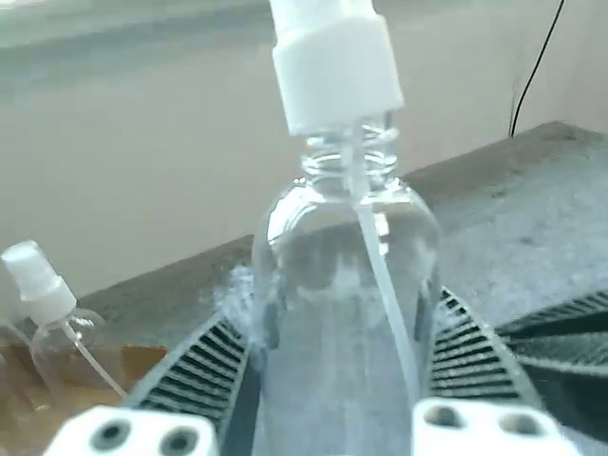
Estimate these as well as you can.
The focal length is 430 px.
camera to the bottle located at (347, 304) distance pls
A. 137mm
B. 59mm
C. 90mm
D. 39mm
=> C. 90mm
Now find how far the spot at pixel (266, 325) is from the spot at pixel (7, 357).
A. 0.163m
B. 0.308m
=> B. 0.308m
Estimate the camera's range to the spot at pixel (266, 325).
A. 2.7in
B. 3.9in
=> B. 3.9in
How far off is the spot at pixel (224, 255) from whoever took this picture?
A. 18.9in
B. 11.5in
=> A. 18.9in
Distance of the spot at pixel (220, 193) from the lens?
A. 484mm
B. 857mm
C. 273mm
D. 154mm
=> A. 484mm
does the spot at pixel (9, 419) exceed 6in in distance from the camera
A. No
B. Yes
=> B. Yes
